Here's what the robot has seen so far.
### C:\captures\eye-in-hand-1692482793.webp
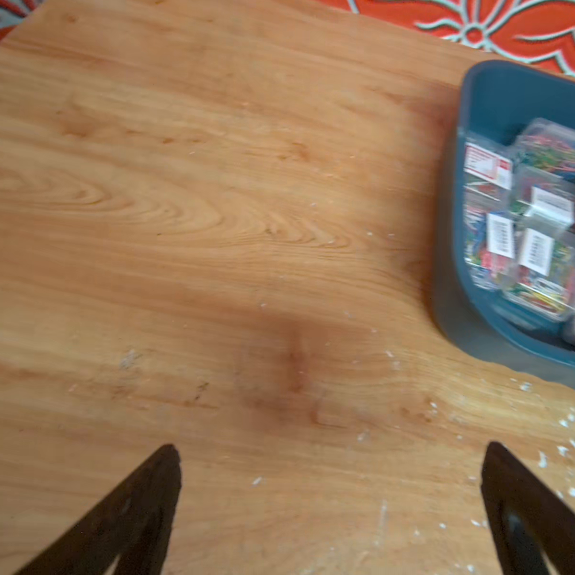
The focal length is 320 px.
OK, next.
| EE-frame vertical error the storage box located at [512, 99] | Up 91 mm |
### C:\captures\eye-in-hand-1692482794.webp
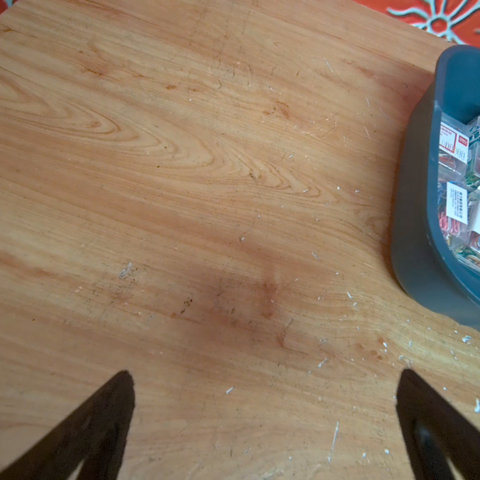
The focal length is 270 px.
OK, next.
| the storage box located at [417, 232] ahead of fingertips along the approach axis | 98 mm |
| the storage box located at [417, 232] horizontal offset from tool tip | Right 102 mm |
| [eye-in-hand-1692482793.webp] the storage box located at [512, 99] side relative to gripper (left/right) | Right |
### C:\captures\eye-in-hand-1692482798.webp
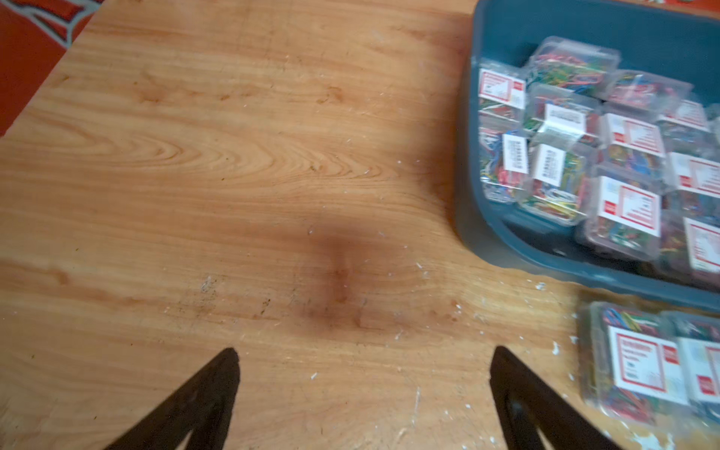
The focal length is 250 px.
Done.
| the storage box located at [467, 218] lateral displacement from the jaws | Right 73 mm |
